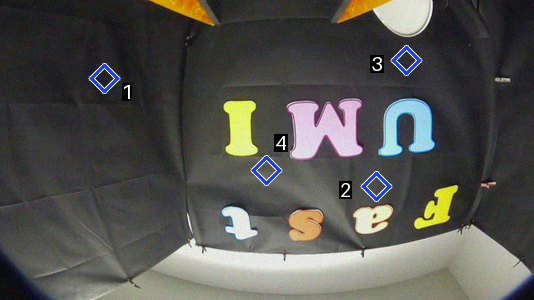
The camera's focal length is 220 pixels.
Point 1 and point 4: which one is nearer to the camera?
point 1
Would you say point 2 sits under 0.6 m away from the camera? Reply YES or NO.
NO
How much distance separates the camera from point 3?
~0.841 m
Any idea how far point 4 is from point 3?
~0.957 m
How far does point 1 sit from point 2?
~1.363 m
